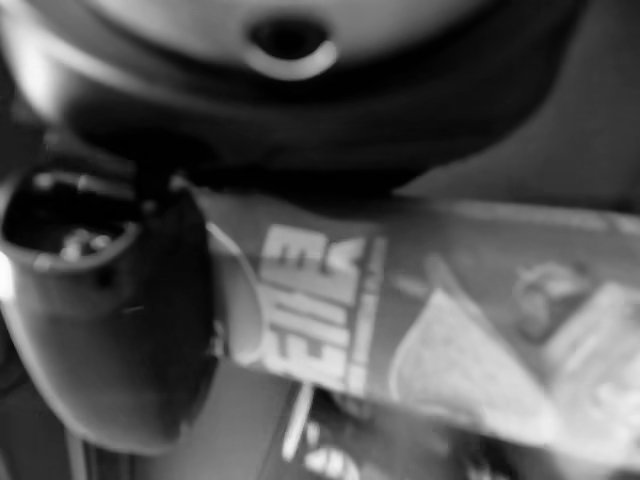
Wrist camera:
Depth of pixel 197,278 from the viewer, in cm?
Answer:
I'd estimate 8.0 centimeters.
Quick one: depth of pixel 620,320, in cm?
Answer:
The camera is 7.6 centimeters from pixel 620,320.
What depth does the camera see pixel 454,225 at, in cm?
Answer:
Approximately 8.6 centimeters.
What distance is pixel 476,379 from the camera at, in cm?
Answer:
It's about 8.4 centimeters away.
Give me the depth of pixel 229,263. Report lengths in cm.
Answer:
It's about 8.5 centimeters away.
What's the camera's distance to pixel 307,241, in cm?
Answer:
It's roughly 8.4 centimeters from the lens.
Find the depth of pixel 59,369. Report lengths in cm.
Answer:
Estimated at 7.5 centimeters.
